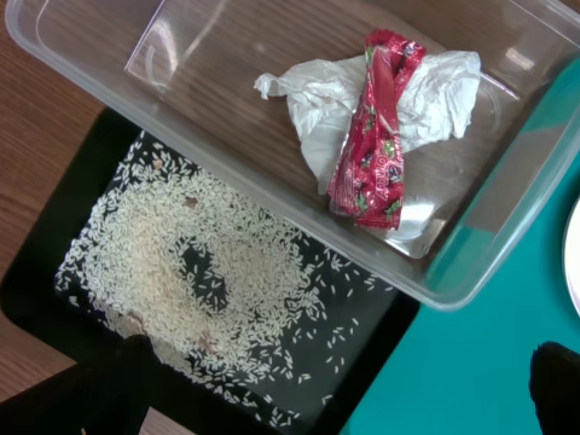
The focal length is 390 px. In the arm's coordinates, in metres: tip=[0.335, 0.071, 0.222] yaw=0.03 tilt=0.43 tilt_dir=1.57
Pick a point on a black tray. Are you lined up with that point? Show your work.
Black tray: at (36, 309)
Where the gripper would land: (340, 253)
Offset right in the picture ≈ -0.238 m
Offset up in the picture ≈ -0.046 m
Picture right, in the arm's axes = (cos(yaw), sin(yaw)) = (cos(0.03), sin(0.03)) = (1.000, 0.030)
Picture up, in the arm's axes = (-sin(yaw), cos(yaw)) = (-0.030, 1.000)
Move = offset right · picture right + offset up · picture up = -0.238 · (1.000, 0.030) + (-0.046) · (-0.030, 1.000) = (-0.237, -0.053) m
New position = tip + move = (0.335, 0.071) + (-0.237, -0.053) = (0.098, 0.018) m
Length of the move = √((-0.237)² + (-0.053)²) = 0.243 m
Lined up (within 0.02 m)? 0.243 ≥ 0.02, so no
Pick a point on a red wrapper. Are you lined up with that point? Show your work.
Red wrapper: at (366, 181)
Where the gripper would land: (340, 253)
Offset right in the picture ≈ 0.018 m
Offset up in the picture ≈ 0.055 m
Picture right, in the arm's axes = (cos(yaw), sin(yaw)) = (cos(0.03), sin(0.03)) = (1.000, 0.030)
Picture up, in the arm's axes = (-sin(yaw), cos(yaw)) = (-0.030, 1.000)
Move = offset right · picture right + offset up · picture up = 0.018 · (1.000, 0.030) + 0.055 · (-0.030, 1.000) = (0.016, 0.056) m
New position = tip + move = (0.335, 0.071) + (0.016, 0.056) = (0.351, 0.127) m
Length of the move = √(0.016² + 0.056²) = 0.058 m
Lined up (within 0.02 m)? 0.058 ≥ 0.02, so no
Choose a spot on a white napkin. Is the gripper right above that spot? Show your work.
White napkin: at (322, 85)
Where the gripper would land: (340, 253)
Offset right in the picture ≈ -0.013 m
Offset up in the picture ≈ 0.118 m
Picture right, in the arm's axes = (cos(yaw), sin(yaw)) = (cos(0.03), sin(0.03)) = (1.000, 0.030)
Picture up, in the arm's axes = (-sin(yaw), cos(yaw)) = (-0.030, 1.000)
Move = offset right · picture right + offset up · picture up = -0.013 · (1.000, 0.030) + 0.118 · (-0.030, 1.000) = (-0.017, 0.118) m
New position = tip + move = (0.335, 0.071) + (-0.017, 0.118) = (0.318, 0.189) m
Length of the move = √((-0.017)² + 0.118²) = 0.119 m
Lined up (within 0.02 m)? 0.119 ≥ 0.02, so no
